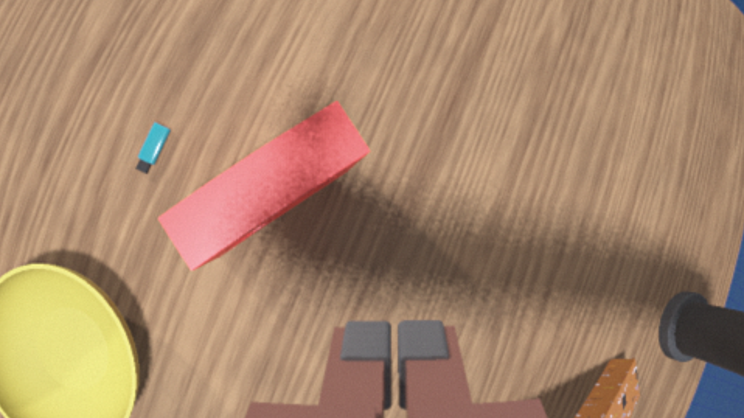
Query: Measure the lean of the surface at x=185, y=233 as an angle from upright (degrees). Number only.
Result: 90
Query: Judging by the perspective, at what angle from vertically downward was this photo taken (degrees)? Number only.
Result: 11
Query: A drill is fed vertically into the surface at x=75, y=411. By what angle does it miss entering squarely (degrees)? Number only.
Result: 34
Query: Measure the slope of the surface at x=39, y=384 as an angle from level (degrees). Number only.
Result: 31
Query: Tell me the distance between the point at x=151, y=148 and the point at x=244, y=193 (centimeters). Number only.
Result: 15.5
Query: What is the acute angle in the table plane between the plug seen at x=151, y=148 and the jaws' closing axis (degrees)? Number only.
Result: 65
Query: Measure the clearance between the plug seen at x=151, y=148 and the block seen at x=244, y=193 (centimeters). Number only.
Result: 6.1
